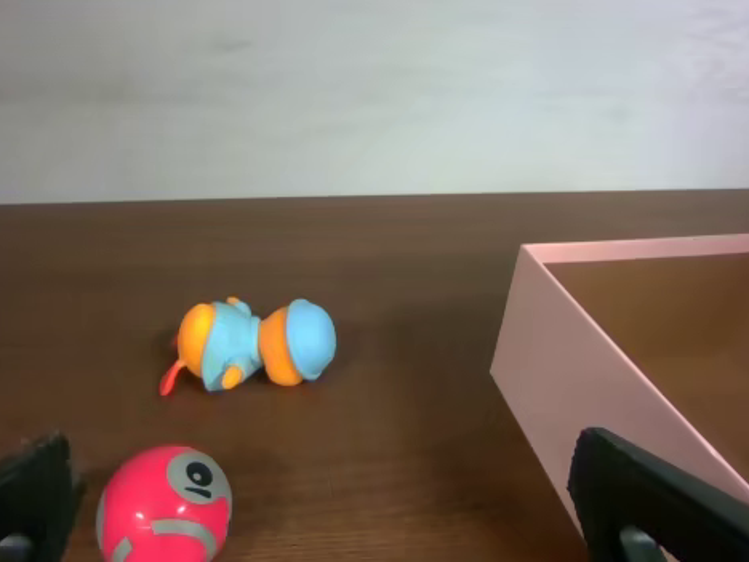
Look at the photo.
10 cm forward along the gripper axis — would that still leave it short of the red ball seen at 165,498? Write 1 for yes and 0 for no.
0
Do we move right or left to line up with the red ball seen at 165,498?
Left.
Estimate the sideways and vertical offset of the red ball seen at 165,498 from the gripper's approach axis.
Left by 6.7 cm; down by 10.5 cm.
